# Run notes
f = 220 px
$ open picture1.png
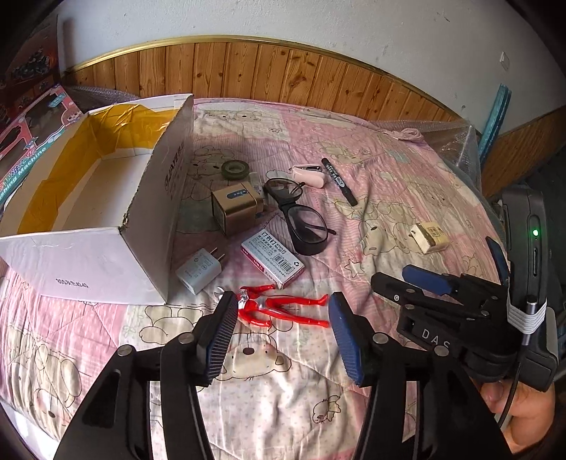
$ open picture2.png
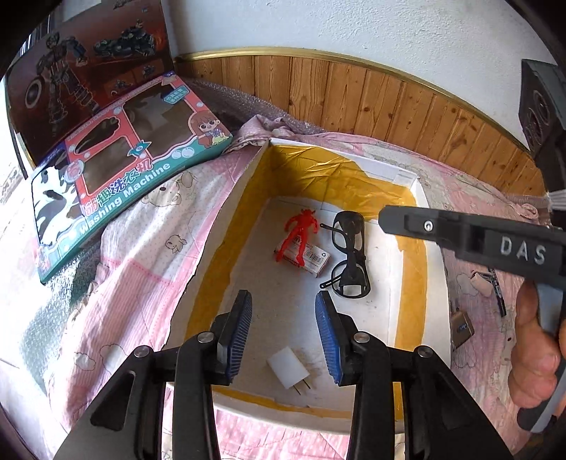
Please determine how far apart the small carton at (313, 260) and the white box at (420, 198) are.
Approx. 6.6 inches

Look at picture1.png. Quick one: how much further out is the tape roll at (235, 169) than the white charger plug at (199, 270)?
Approx. 5.6 inches

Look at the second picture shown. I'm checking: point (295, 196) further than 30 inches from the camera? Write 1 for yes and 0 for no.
0

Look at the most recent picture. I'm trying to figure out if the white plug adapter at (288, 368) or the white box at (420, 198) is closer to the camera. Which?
The white plug adapter

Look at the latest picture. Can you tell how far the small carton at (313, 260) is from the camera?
Approx. 11.4 inches

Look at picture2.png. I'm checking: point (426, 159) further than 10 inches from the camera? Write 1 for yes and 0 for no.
1

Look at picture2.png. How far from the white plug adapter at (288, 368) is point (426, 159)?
Approx. 24.2 inches

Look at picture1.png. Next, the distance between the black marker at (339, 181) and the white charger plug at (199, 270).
Approx. 11.2 inches

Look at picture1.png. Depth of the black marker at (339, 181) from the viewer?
Approx. 14.8 inches

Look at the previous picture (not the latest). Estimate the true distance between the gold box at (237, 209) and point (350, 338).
Approx. 7.8 inches

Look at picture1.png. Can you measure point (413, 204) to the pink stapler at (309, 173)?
Approx. 9.7 inches

